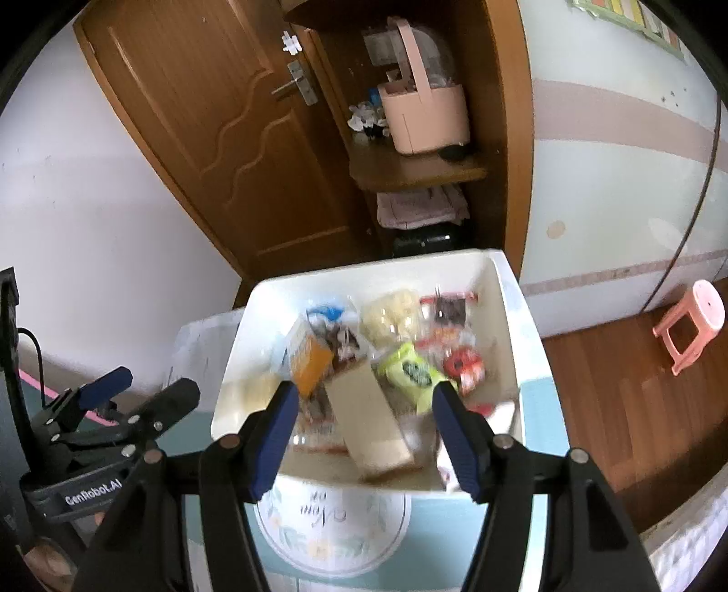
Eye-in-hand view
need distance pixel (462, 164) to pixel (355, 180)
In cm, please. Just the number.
22.8

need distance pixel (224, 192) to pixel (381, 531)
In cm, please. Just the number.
134.2

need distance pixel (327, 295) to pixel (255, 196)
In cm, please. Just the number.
100.7

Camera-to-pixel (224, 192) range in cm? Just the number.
108.3

